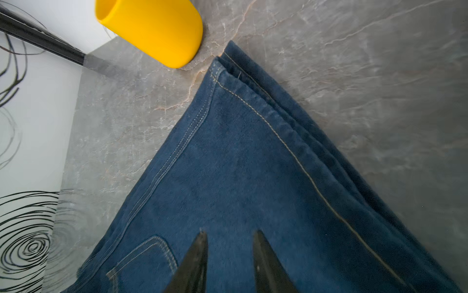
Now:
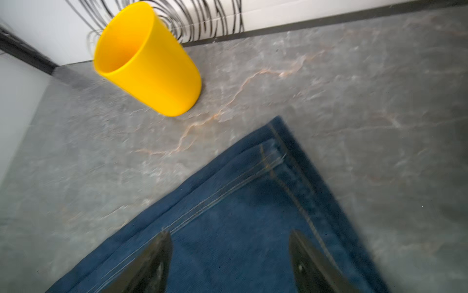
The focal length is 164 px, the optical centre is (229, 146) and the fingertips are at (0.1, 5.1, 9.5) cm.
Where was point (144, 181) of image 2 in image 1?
[163, 135]
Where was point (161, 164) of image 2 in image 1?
[175, 117]
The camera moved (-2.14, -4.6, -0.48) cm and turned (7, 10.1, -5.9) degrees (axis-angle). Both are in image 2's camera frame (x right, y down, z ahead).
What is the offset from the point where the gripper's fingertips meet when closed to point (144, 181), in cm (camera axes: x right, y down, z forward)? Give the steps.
Match in image 1: (163, 135)
Lens distortion: small, but non-square pixels can throw off triangulation
Estimated depth: about 23.4 cm
Right of the camera: about -12.1 cm
Down from the camera: about 4.7 cm
Offset = (right, down, depth) - fingertips = (-12.1, 4.7, 23.4) - (0.1, 5.1, 9.5) = (-12.2, -0.4, 13.9) cm
Between the fingers? no
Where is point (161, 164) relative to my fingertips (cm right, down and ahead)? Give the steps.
Match in image 1: (175, 117)
Lens distortion: small, but non-square pixels can throw off triangulation
Estimated depth: about 23.1 cm
Right of the camera = (x - centre x) * depth / focal length = (161 - 229) * 23.1 / 164 = -9.6 cm
Down from the camera = (y - centre y) * depth / focal length = (164 - 146) * 23.1 / 164 = 2.5 cm
Offset = (right, down, depth) - fingertips = (-9.6, 2.5, 23.1) - (0.1, 5.1, 9.5) = (-9.7, -2.6, 13.6) cm
Between the fingers? no
